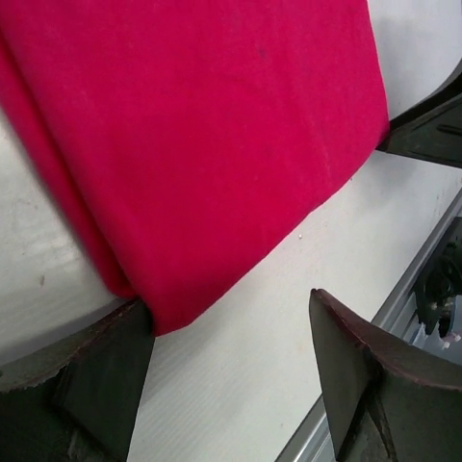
Which way, and how far, should the hand shift sideways to be centered on the crimson cloth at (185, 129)? In millimetres, please. A rough figure will do. Answer: left: 18
What distance along the pointing axis separates the jaws from the crimson cloth? In millimetres, please. A rough figure will do. Number only. Answer: 47
